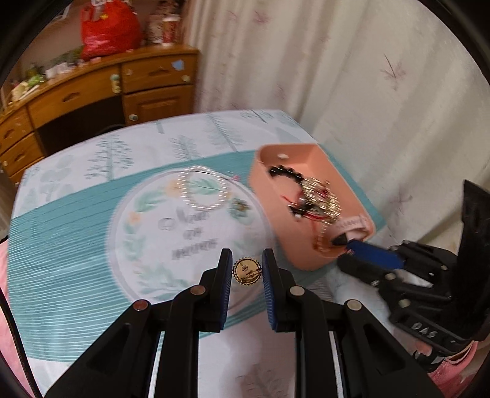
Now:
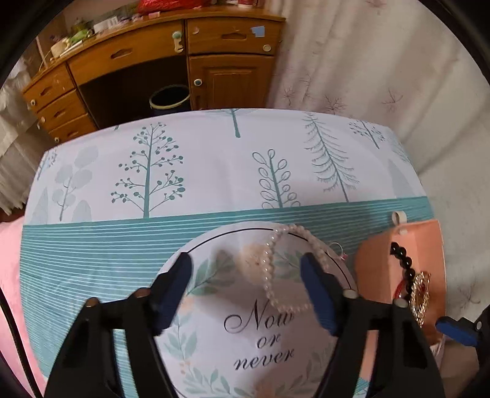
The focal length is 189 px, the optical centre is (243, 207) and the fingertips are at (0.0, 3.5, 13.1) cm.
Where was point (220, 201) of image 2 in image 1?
[153, 164]
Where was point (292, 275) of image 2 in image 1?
[201, 191]
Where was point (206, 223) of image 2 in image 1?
[146, 175]
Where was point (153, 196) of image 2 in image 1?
[115, 169]
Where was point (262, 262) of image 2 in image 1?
[180, 187]
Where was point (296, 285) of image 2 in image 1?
[205, 196]
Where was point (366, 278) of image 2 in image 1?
[260, 188]
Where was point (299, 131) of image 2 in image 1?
[200, 123]
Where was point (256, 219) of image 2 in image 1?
[175, 167]
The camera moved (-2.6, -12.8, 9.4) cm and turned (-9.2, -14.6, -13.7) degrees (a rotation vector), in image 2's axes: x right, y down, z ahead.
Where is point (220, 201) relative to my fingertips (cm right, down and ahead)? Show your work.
Match in image 1: (153, 164)
Lens distortion: too large to triangulate
Depth by eye ≈ 17.7 cm
Right of the camera = (x - centre x) * depth / focal length = (220 - 243) * 17.7 / 189 = -2.2 cm
Down from the camera = (y - centre y) * depth / focal length = (201 - 207) * 17.7 / 189 = -0.6 cm
From the fingertips = (right, down, depth) - fingertips = (-2.2, -0.6, 17.7) - (0.0, 3.5, 13.1) = (-2.2, -4.1, 4.6) cm
Between the fingers? no
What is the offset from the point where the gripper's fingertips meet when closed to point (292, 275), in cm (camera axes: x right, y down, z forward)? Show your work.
Match in image 1: (201, 191)
Lens distortion: small
With the camera's turn undone = (201, 191) rotated by (9.2, 14.6, 13.7) degrees = (258, 157)
Parallax in y = 157 - 275 = -118 px
Pixels from centre = 157 - 207 = -50 px
Depth = (focal length * move down - pixels from centre * move ahead) / parallax = (189 * (-12.8) - (-50) * 9.4) / (-118) = (-2419.2 - (-470)) / (-118) = -1949.2 / (-118) = 16.5 cm
Right of the camera ≈ 4.5 cm
Down from the camera ≈ 6.4 cm
From the fingertips = (right, down, depth) - fingertips = (4.5, 6.4, 16.5) - (0.0, 3.5, 13.1) = (4.5, 2.9, 3.4) cm
Between the fingers? no
